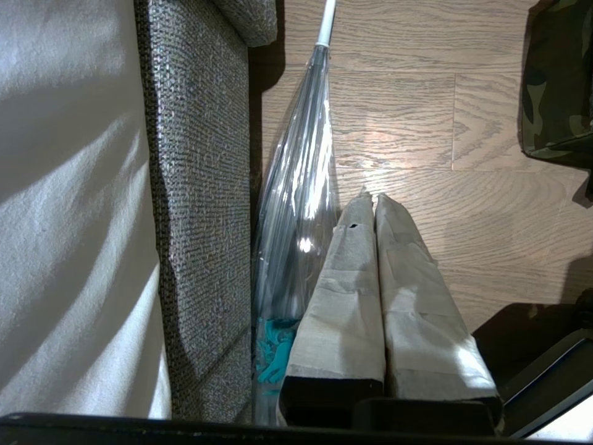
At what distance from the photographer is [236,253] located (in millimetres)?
402

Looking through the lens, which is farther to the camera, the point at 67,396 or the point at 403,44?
the point at 403,44

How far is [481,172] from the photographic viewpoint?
1.770 ft

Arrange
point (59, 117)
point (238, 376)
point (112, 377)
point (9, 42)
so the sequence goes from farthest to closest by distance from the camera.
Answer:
point (238, 376), point (112, 377), point (59, 117), point (9, 42)

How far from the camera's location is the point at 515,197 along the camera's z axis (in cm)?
53.5

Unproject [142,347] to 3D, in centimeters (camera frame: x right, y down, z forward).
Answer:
(-8.5, 6.9, 22.9)

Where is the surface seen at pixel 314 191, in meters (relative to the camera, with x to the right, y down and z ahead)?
(0.023, -0.038, 0.508)

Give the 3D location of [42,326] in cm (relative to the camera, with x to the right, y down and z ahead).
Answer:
(-9.6, 4.0, 16.0)

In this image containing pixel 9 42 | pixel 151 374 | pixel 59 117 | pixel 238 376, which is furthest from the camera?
pixel 238 376

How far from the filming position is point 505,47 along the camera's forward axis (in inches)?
20.56

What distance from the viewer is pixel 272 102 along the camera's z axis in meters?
0.57

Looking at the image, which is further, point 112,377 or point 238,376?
point 238,376

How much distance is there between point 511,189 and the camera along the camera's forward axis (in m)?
0.54

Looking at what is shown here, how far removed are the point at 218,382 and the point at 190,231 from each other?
14.8 cm

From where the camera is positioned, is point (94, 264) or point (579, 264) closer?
point (94, 264)

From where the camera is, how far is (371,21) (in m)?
0.54

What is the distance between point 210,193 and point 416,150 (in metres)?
0.34

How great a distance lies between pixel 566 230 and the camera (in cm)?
52.8

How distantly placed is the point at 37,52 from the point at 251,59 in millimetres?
441

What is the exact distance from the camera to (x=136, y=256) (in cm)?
22.8

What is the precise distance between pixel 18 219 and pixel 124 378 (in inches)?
4.01

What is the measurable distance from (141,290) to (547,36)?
1.685ft

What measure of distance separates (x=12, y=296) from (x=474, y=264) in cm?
53.8
